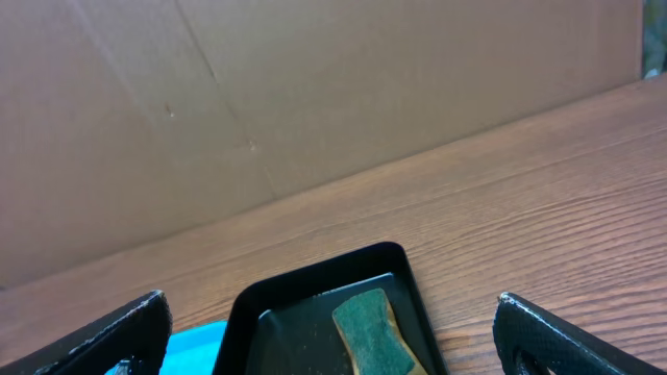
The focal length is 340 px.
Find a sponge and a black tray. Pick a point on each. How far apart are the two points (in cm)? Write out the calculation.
Sponge: at (365, 319), depth ≈ 28.3 cm
Black tray: at (281, 340), depth ≈ 34.0 cm
Difference across the image ≈ 9.0 cm
Depth difference = 34.0 - 28.3 = 5.7 cm
Straight-line distance = √(difference across the image² + depth difference²) = √(9.0² + 5.7²) = 10.7 cm
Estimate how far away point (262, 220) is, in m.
0.61
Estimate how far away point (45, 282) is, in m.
0.75
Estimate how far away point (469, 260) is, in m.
0.34
